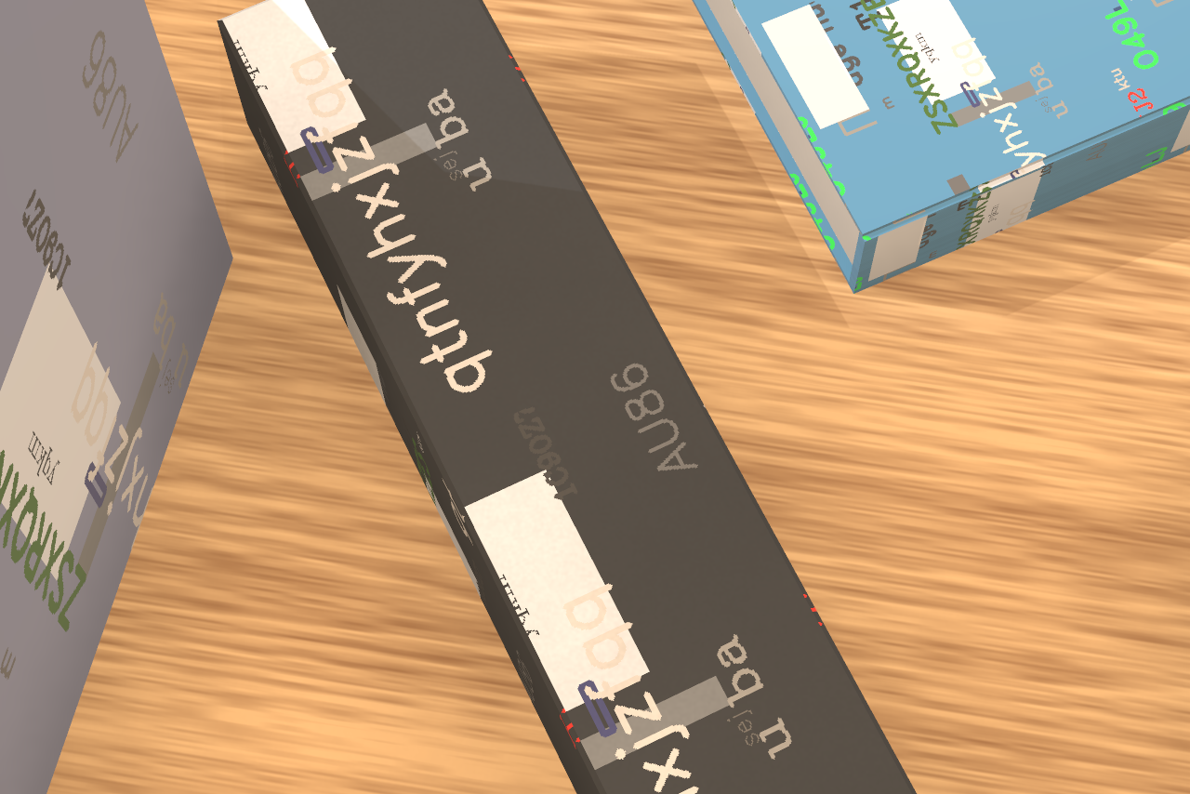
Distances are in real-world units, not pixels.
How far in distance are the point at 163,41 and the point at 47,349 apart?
0.12 m

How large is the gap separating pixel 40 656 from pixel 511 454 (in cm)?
7.7

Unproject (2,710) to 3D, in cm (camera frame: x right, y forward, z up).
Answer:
(-8.6, 34.6, -4.6)

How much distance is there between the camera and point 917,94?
15.78 inches

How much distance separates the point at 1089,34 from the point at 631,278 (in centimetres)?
9.5

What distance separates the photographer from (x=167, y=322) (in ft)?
1.26

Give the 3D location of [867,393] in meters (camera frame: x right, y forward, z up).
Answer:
(0.046, 0.403, 0.001)

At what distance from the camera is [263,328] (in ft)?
1.34

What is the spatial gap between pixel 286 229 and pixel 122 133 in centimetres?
7.8

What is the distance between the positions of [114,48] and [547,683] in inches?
4.30

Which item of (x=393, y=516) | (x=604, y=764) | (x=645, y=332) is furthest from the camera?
(x=393, y=516)

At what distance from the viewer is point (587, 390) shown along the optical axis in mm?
365

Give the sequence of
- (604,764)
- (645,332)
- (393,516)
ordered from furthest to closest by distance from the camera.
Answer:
(393,516)
(645,332)
(604,764)

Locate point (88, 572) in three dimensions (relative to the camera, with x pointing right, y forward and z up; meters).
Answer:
(-0.079, 0.372, -0.027)

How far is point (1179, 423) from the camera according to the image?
401mm

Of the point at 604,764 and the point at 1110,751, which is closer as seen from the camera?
the point at 604,764

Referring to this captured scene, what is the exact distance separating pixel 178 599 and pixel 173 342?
0.04 metres

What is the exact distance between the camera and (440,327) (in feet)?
1.21

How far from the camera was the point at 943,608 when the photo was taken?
0.39 metres

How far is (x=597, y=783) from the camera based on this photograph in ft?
1.12

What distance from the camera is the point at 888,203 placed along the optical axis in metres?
0.39

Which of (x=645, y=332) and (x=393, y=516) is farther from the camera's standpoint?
(x=393, y=516)
